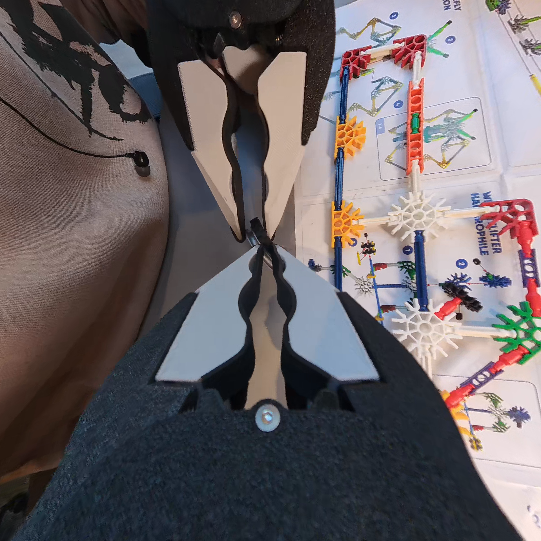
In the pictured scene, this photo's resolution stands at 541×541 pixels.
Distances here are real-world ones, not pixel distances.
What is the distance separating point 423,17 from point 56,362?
1.319 feet

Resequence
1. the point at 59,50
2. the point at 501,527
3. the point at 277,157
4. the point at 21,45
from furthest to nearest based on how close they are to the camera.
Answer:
the point at 59,50 → the point at 21,45 → the point at 277,157 → the point at 501,527

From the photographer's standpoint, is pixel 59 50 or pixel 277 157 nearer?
pixel 277 157

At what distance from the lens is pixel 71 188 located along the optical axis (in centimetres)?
17.1

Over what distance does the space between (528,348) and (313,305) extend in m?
0.14

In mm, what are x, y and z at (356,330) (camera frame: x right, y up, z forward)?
(30, -21, 78)

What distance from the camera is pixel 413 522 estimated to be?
0.04 m

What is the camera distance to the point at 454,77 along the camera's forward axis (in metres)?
0.17

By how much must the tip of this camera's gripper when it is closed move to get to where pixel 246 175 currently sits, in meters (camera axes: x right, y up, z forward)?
(-0.023, 0.075, 0.061)

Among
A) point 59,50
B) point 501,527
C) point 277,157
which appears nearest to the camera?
point 501,527

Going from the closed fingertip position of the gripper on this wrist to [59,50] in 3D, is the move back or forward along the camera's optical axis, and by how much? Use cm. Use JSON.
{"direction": "forward", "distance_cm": 2.9}

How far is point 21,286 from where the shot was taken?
14.0 cm

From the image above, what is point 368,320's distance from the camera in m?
0.08

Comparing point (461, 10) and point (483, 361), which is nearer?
point (483, 361)

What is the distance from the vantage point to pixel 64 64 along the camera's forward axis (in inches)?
7.19

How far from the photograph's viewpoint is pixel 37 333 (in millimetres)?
147

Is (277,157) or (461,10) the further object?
(461,10)

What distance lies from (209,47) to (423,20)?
7.68 inches

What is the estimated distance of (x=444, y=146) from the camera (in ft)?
0.55

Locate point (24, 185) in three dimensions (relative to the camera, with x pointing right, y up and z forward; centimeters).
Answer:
(-16.2, 5.6, 15.0)

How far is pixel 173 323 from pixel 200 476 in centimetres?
4.8

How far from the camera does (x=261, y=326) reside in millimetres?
188

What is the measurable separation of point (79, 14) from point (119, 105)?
0.359 feet

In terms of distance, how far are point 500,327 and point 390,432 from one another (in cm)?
13.5

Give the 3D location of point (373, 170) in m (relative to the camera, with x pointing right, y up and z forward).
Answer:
(0.082, 0.080, 0.181)

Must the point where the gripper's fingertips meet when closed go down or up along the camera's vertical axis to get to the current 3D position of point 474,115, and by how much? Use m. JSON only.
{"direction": "up", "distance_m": 0.098}

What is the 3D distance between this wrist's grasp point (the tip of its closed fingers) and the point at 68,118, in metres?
0.19
